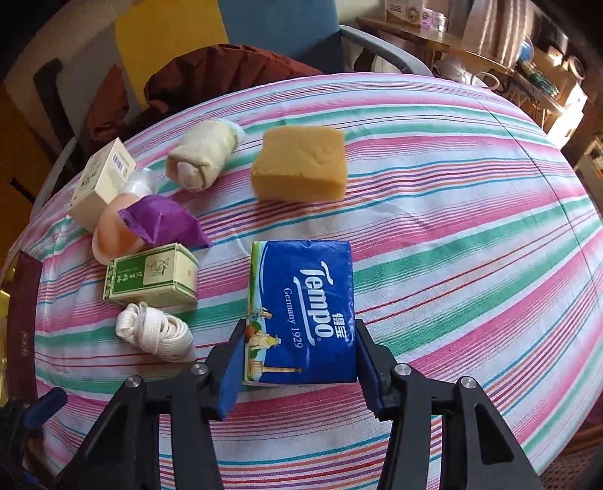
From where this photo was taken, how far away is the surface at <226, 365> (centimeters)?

7.9 cm or so.

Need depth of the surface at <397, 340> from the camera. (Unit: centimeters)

About 12.1 cm from the camera.

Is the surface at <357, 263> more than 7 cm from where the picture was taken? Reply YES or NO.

YES

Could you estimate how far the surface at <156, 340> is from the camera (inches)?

I'd say 4.4 in.

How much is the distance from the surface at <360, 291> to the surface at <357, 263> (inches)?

That's roughly 0.7 in.

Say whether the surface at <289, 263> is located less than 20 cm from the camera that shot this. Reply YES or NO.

YES

